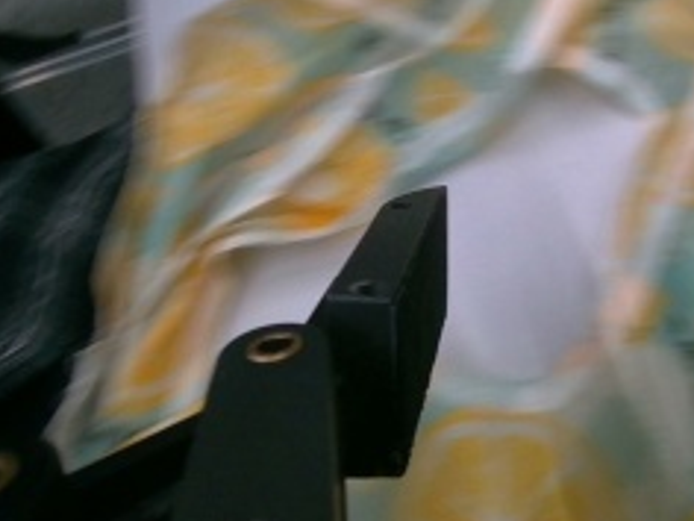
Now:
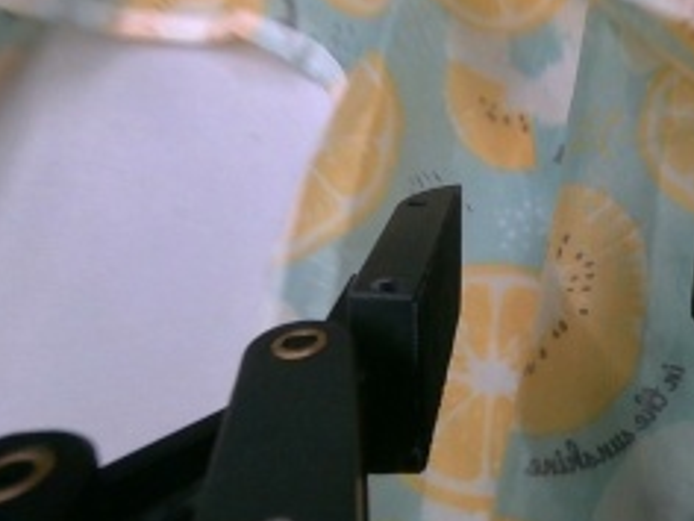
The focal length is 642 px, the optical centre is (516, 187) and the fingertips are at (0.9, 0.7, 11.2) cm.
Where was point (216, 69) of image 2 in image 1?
[539, 100]
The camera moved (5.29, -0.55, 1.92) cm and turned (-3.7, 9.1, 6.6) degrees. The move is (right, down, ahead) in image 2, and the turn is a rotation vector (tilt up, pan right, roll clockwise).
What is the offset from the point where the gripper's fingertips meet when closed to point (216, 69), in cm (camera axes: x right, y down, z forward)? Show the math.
In image 1: (539, 100)
Lens distortion: small
Without the rotation = (539, 100) rotated by (3.7, -9.1, -6.6) degrees = (424, 60)
Disparity in x = 424 - 216 = 208 px
Pixels from centre = 424 - 516 = -92 px
Depth = (focal length * move right - pixels from centre * move ahead) / disparity = (642 * 5.29 - (-92) * 1.92) / 208 = (3396.18 - (-176.64)) / 208 = 3572.82 / 208 = 17.2 cm
Right of the camera = (x - centre x) * depth / focal length = (216 - 516) * 17.2 / 642 = -8.0 cm
Down from the camera = (y - centre y) * depth / focal length = (69 - 187) * 17.2 / 642 = -3.2 cm
From the fingertips = (right, down, depth) - fingertips = (-8.0, -3.2, 17.2) - (0.9, 0.7, 11.2) = (-8.9, -3.9, 6.0) cm
Between the fingers? no
